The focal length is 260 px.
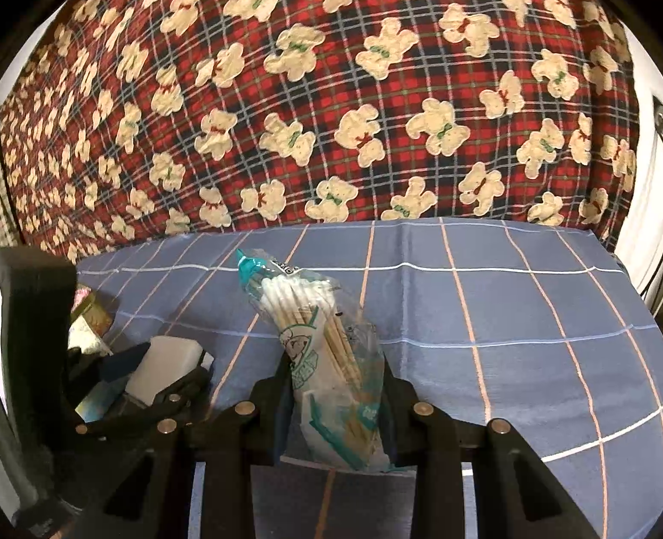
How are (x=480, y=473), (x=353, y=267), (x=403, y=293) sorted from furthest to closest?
1. (x=353, y=267)
2. (x=403, y=293)
3. (x=480, y=473)

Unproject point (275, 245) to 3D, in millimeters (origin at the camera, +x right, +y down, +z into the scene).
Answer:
(-71, -31, 328)

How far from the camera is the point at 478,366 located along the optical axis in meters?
0.149

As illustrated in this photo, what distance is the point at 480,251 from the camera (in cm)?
25.5

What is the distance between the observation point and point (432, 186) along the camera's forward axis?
30.9 centimetres

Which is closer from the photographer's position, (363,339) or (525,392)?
(363,339)

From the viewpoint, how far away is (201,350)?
171 millimetres

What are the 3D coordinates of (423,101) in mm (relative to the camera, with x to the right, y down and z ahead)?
(105, -196, 247)

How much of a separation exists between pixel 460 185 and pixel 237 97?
30.2 cm

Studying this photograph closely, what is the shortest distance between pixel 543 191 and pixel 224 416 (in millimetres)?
411

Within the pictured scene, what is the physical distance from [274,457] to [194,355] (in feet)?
0.430

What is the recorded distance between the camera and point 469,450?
0.057 m

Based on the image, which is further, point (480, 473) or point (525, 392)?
point (525, 392)

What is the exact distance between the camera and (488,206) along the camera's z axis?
304 millimetres

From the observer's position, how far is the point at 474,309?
7.59 inches

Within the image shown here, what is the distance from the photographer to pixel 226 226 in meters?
0.402

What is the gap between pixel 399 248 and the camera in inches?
11.01

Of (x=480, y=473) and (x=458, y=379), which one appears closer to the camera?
(x=480, y=473)

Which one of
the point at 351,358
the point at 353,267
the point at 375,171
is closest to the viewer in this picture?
the point at 351,358

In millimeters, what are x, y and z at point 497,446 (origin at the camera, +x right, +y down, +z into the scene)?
(48, 49, 51)

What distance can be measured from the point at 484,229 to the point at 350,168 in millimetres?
186

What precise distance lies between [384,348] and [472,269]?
13.0cm

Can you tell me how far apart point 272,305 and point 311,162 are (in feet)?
0.867
